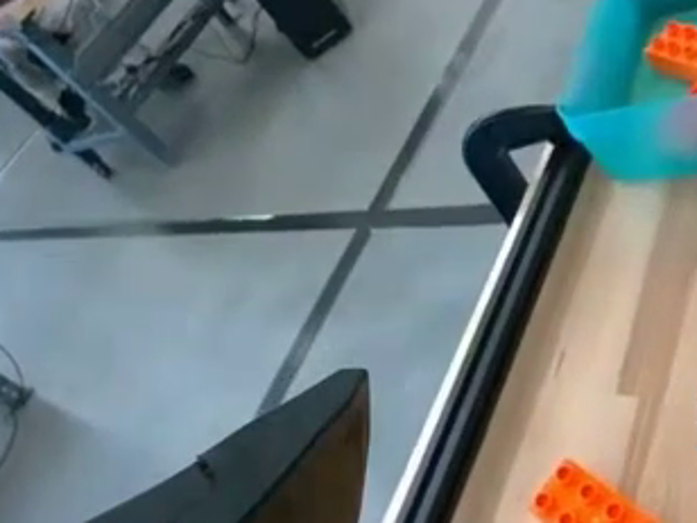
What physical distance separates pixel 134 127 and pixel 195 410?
1.736 meters

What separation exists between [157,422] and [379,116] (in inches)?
49.84

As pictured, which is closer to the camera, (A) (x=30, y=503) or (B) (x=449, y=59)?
(A) (x=30, y=503)

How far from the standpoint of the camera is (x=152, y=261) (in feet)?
9.894

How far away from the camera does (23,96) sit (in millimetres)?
3774

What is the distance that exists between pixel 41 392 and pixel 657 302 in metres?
2.810

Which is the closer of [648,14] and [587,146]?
[587,146]

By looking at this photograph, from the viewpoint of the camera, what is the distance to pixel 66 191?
410.8cm

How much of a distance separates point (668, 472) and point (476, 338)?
142mm

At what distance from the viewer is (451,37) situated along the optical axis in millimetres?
2741

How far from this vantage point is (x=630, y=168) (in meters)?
0.441

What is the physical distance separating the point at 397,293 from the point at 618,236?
5.064 ft

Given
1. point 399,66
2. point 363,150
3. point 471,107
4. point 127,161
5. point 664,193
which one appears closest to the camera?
point 664,193

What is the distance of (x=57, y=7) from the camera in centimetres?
368.7

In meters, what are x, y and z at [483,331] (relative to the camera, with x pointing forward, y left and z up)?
(0.428, -0.080, -0.042)

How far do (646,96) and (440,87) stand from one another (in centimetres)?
210.9

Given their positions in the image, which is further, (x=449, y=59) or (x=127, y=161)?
(x=127, y=161)

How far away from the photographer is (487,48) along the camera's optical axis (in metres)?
2.514

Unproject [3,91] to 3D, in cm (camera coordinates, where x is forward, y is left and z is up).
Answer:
(376.2, 157.6, 78.8)

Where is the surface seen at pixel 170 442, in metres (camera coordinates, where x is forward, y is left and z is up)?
(2.161, 0.486, -0.509)

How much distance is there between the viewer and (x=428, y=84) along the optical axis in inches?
102.71

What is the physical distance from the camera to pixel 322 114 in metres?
2.975

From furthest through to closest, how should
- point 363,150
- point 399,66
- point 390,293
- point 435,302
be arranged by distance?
1. point 399,66
2. point 363,150
3. point 390,293
4. point 435,302
